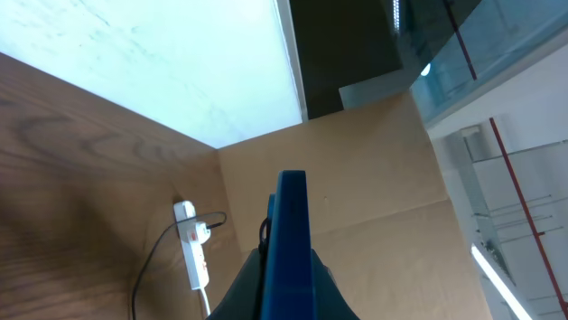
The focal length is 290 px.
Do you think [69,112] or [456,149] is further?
[456,149]

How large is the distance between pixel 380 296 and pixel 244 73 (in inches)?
33.40

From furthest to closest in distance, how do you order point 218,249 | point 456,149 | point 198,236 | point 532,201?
point 456,149 → point 532,201 → point 218,249 → point 198,236

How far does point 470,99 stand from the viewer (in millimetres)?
2331

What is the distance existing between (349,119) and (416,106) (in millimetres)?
236

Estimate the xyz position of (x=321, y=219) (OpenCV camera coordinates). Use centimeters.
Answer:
(13.7, 21.3, 105.8)

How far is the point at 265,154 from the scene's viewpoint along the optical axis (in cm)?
112.5

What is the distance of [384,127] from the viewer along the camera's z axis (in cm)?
104.9

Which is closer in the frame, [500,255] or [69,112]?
[69,112]

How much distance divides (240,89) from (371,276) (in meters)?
0.758

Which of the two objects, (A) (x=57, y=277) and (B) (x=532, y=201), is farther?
(B) (x=532, y=201)

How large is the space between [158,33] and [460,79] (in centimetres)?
327.1

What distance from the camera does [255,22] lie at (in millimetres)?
462

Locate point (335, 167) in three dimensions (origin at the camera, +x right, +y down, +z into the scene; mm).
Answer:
(188, 28, 1071)

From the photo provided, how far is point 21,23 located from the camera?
0.345m

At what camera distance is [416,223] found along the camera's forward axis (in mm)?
996

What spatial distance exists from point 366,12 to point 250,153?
62.2 cm

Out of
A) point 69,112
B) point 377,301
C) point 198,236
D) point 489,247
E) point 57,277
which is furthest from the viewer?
point 489,247

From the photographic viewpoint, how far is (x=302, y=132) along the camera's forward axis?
1108 mm

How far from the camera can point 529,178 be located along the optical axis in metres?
2.670

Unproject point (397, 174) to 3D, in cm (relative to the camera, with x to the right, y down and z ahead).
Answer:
(39.9, 5.2, 102.5)

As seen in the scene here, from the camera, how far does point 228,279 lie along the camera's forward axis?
910 mm

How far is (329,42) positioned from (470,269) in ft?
2.799
